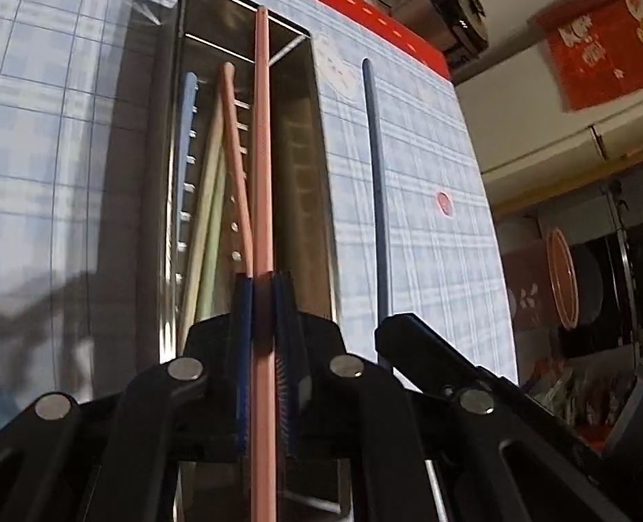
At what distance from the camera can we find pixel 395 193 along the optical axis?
0.351 metres

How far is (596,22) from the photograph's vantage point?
124.5cm

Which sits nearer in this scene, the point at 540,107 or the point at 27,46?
the point at 27,46

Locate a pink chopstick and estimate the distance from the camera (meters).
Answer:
[260,154], 0.140 meters

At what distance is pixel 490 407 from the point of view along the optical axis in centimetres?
7.5

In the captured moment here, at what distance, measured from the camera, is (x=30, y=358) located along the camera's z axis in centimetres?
13.7

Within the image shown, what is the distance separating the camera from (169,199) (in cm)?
15.7

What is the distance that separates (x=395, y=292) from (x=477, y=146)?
160.9 centimetres

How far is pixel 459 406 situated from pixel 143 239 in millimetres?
154

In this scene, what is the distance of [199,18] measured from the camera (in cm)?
21.3

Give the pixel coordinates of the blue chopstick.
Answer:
(376, 170)

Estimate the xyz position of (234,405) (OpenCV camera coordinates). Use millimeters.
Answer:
(-16, 29, 78)

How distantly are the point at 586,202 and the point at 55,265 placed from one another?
3.665 m

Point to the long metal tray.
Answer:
(323, 183)

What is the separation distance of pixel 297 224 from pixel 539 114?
5.413 ft

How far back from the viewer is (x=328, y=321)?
0.347 feet

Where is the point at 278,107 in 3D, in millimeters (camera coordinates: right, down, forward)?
(-27, -98, 255)

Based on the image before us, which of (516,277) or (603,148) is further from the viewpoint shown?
(603,148)

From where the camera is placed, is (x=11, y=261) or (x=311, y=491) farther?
(x=311, y=491)

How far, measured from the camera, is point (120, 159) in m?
0.181
